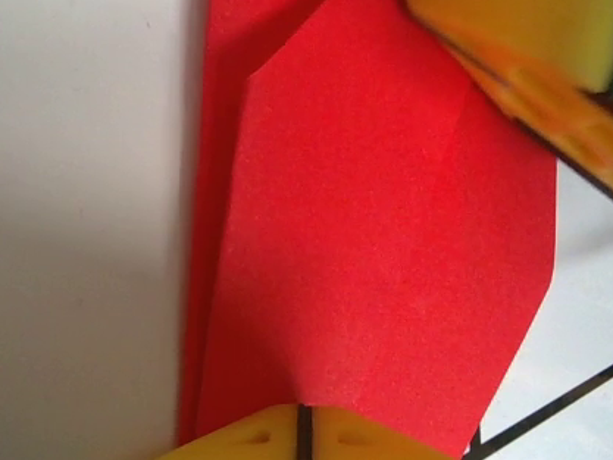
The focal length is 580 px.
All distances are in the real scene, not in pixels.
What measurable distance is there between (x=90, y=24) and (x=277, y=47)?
2.7 centimetres

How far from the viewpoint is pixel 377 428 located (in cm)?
8.3

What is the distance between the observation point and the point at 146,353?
0.080 metres

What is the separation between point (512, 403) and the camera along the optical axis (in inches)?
5.35

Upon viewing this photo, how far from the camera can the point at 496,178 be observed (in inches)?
4.78

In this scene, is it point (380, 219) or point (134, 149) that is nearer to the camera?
point (134, 149)

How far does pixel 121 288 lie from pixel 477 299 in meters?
0.075

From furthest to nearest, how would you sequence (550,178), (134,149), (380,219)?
(550,178)
(380,219)
(134,149)

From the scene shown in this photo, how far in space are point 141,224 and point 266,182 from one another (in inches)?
0.76

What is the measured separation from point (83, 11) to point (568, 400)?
0.473 ft

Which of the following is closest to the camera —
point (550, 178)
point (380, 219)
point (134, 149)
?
point (134, 149)

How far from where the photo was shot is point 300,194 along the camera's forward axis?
0.296 feet

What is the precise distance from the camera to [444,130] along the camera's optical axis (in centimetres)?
10.7

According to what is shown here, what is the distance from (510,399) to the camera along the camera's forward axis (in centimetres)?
13.5

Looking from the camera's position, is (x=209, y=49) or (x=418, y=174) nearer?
(x=209, y=49)

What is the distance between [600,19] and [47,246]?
7.2cm

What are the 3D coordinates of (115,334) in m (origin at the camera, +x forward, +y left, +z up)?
(0.077, 0.025, -0.014)

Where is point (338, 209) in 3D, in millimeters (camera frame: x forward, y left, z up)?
(95, -5, 3)

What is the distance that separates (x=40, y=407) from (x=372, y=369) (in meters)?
0.056

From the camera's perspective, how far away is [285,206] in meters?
0.089

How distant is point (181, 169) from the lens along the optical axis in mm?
81

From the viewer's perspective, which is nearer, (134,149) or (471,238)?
(134,149)

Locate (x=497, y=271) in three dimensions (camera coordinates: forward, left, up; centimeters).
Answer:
(12.5, -4.1, -0.9)
